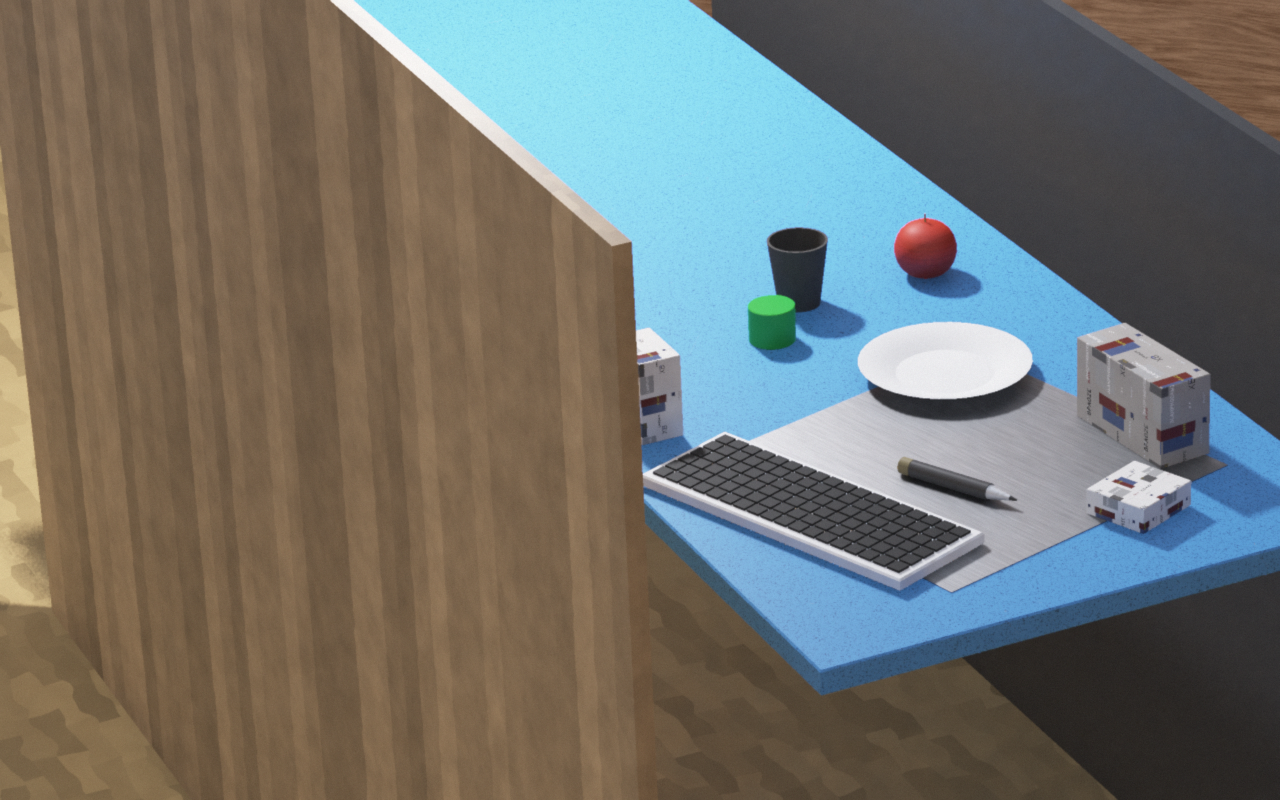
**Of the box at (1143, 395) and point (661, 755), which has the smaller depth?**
The box at (1143, 395)

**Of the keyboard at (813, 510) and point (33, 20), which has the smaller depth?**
The keyboard at (813, 510)

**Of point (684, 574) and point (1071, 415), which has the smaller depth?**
Point (1071, 415)

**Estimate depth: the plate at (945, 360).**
Roughly 5.07 metres

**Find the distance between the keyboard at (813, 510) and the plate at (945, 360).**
Roughly 0.39 metres

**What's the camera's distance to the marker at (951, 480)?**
Roughly 4.80 metres

